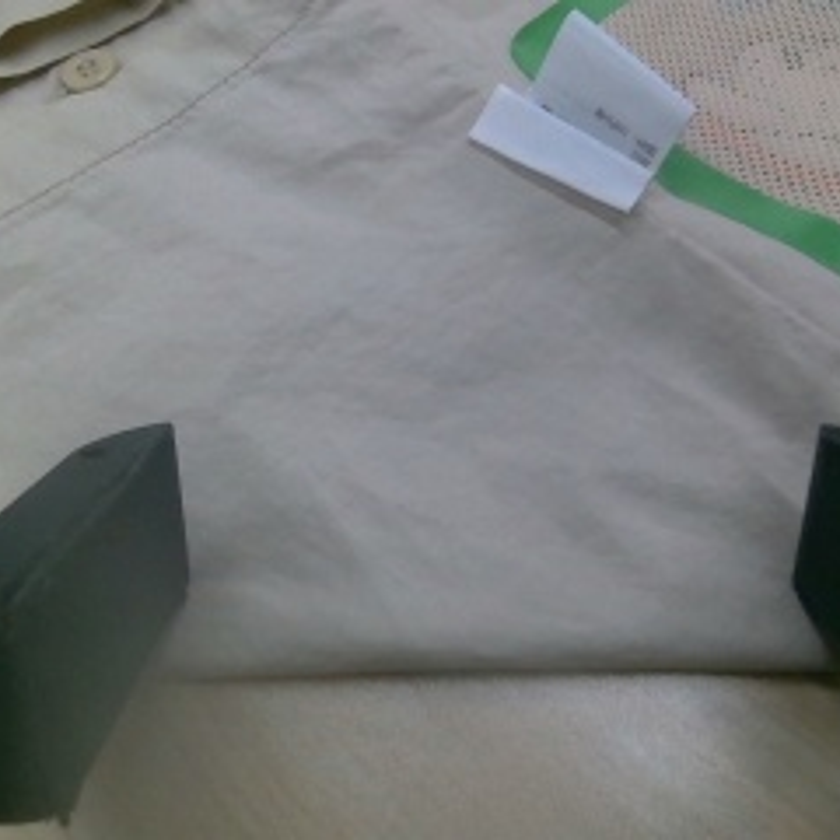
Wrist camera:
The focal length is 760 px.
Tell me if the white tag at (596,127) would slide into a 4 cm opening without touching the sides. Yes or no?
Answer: Yes
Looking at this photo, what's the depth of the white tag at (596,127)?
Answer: About 12.3 cm from the camera.
